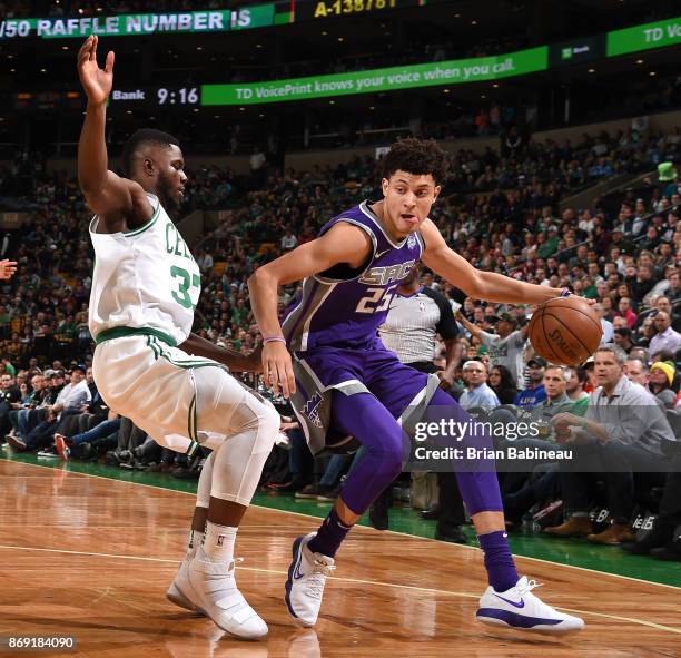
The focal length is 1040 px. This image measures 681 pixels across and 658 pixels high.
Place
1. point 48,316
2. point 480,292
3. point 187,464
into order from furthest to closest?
point 48,316 > point 187,464 > point 480,292

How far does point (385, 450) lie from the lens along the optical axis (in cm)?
408

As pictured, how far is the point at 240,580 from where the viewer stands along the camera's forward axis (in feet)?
16.6

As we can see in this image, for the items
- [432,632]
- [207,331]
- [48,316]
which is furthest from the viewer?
[48,316]

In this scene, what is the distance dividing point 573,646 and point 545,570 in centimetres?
218

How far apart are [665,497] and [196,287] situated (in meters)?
3.83

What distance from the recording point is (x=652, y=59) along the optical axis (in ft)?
80.4

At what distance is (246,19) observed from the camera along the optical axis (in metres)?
29.9

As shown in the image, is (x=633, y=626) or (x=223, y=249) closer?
(x=633, y=626)

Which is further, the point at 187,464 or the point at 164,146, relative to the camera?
the point at 187,464

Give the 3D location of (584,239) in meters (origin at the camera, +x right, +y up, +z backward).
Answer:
(3.93, 1.43, -16.78)

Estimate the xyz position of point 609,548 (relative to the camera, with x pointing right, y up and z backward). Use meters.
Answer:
(1.83, -1.49, -7.08)

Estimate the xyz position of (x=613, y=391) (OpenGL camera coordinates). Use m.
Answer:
(1.91, -0.44, -7.29)

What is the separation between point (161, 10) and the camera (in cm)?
3108

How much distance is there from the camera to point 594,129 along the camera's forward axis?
83.1 ft

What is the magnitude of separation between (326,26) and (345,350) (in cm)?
2648

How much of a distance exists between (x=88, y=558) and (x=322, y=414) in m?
1.96

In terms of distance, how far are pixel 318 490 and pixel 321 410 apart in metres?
5.62

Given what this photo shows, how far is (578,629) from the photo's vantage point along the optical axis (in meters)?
3.95

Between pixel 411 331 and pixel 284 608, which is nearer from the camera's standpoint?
pixel 284 608

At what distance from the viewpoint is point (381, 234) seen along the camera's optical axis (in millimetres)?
4340

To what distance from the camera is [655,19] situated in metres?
24.1

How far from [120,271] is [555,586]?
114 inches
